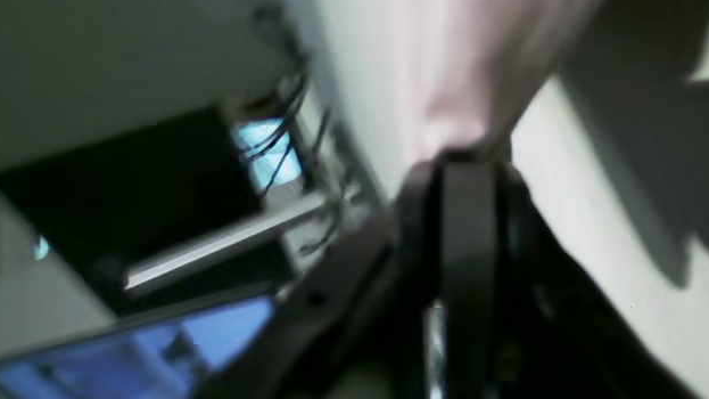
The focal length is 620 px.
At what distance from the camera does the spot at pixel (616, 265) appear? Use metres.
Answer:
0.153 metres
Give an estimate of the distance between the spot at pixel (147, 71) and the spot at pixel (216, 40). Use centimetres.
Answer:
7.7 centimetres
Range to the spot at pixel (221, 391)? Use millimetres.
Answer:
72 millimetres
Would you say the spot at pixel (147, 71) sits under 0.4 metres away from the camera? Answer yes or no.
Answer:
No
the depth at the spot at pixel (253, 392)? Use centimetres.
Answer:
7.1 centimetres
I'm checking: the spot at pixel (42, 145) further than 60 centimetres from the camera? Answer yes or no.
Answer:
Yes
